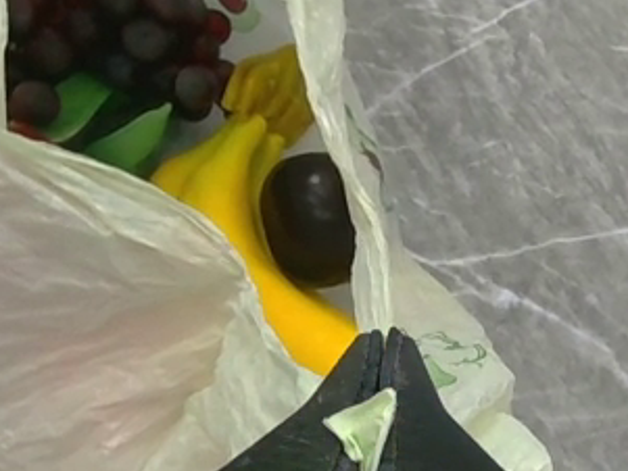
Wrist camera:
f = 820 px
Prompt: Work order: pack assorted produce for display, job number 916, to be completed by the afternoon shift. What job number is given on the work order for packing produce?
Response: The job number is 916.

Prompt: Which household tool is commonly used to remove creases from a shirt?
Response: An iron.

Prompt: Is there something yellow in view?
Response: Yes, there is something yellow in view.

Prompt: Looking at this photo, is the spot at pixel (320, 432) farther from the camera than the dark round fruit seen at (305, 217)? Answer yes or no.
Response: No.

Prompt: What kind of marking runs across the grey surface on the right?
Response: Thin, pale, marble-like veins run across the grey surface.

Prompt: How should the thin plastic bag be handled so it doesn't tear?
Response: Grip it gently and lift slowly.

Prompt: Looking at this photo, what's the depth of the spot at pixel (311, 455) in cm? Digits only.
Response: 9.1

